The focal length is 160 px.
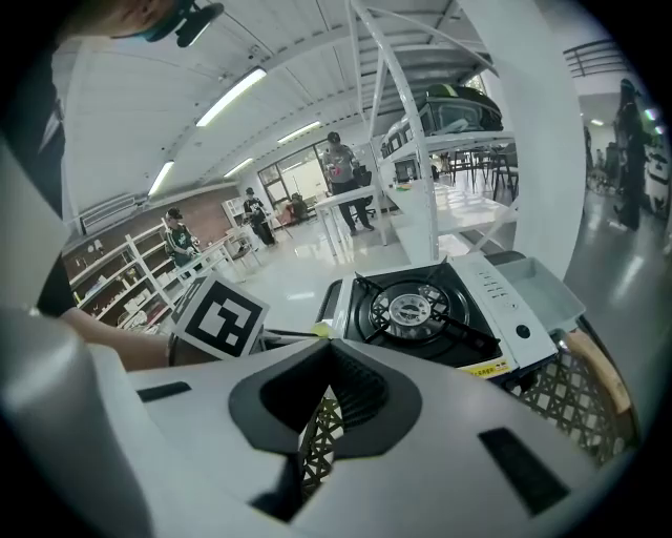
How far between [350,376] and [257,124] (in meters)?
4.46

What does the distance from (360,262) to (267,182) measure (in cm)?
428.0

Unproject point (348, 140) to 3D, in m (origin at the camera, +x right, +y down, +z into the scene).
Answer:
(0.466, -3.620, 3.991)

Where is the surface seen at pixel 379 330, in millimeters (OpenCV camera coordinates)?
(69, 99, 216)

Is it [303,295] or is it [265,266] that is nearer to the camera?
[303,295]

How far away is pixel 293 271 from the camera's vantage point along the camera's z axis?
2.33 metres

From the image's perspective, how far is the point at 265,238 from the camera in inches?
153.24

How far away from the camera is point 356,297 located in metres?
0.31

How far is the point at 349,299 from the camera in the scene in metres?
0.31

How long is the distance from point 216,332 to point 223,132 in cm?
419.6

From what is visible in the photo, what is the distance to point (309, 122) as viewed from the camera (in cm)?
317.6

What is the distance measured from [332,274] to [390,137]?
1.55 m

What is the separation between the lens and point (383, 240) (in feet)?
6.74

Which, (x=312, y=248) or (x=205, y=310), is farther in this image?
(x=312, y=248)

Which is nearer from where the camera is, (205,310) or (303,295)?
(205,310)

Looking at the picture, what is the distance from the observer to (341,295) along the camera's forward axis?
34.1cm

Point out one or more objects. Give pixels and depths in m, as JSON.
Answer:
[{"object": "stove", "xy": [420, 310], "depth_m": 0.236}]

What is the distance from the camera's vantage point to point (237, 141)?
118.07 inches
